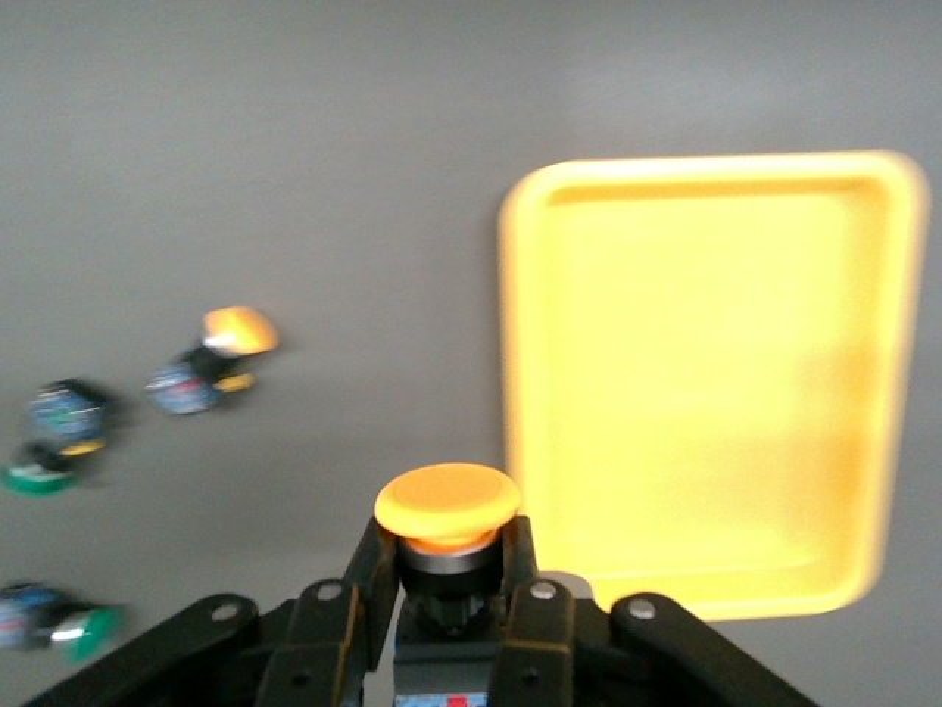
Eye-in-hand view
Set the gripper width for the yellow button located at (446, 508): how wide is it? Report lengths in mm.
Looks like 37 mm.

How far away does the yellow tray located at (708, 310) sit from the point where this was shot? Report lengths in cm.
40.3 cm.

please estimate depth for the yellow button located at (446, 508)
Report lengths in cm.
It's about 14.3 cm away.

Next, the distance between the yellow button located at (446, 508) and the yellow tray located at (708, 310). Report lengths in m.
It comes to 0.320 m.

